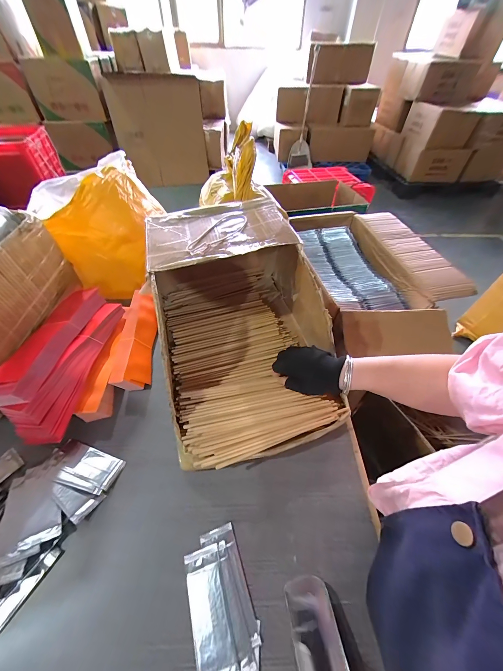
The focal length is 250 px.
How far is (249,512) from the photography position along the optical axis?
0.387 m

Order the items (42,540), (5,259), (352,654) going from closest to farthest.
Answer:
(352,654) < (42,540) < (5,259)

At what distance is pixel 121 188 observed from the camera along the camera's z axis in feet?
2.382

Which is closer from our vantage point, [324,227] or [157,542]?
[157,542]

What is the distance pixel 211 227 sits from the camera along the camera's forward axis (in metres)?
0.520

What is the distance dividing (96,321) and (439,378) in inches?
25.56

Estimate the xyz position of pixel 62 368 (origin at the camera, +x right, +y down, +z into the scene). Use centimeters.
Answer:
(-35.3, 6.1, 46.9)

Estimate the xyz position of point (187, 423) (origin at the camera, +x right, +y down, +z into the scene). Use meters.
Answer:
(-0.106, 0.146, 0.416)

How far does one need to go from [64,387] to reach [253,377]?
34.4 cm

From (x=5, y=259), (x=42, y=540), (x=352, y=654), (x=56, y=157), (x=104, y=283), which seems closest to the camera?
(x=352, y=654)

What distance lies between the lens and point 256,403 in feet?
1.438

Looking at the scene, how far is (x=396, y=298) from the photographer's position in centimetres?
75.4

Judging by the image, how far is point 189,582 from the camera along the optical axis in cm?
33.7

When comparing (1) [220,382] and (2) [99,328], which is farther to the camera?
(2) [99,328]

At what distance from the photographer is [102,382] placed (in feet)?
1.602

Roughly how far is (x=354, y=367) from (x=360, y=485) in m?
0.195

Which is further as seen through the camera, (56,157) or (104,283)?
(56,157)

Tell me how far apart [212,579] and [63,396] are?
0.376 m

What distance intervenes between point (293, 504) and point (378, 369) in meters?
0.249

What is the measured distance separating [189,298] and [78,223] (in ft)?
1.173

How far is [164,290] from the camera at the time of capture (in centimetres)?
66.7

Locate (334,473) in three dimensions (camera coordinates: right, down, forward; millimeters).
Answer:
(140, 232, 422)

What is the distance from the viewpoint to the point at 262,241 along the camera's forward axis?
468mm
